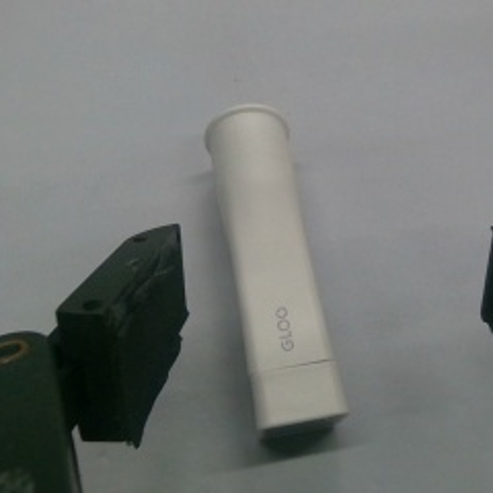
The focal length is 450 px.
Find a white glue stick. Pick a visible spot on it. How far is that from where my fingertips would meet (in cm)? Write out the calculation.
Where the fingertips would meet: at (329, 254), depth ≈ 11.2 cm
White glue stick: at (272, 300), depth ≈ 10.6 cm
Ahead = object depth - fingertip depth = 10.6 - 11.2 = -0.6 cm
Right of the fingertips ≈ -1.4 cm
Down from the fingertips ≈ 1.1 cm
Total distance = √(ahead² + right² + down²) = √((-0.6)² + (-1.4)² + 1.1²) = 1.9 cm
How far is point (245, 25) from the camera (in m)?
0.197
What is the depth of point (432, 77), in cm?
18.3
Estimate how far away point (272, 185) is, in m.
0.122
